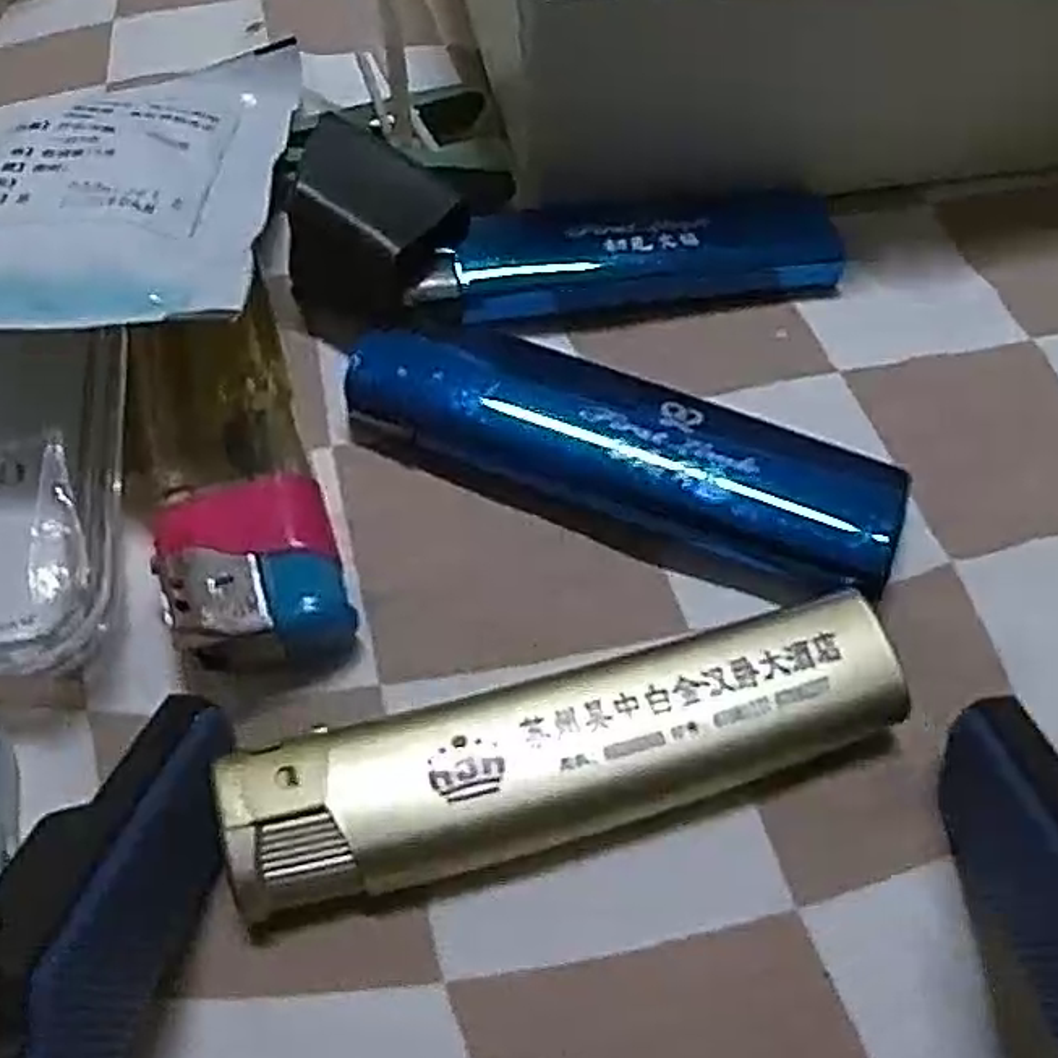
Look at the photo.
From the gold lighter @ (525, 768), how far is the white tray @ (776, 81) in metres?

0.115

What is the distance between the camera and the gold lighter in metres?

0.102

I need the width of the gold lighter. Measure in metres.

0.018

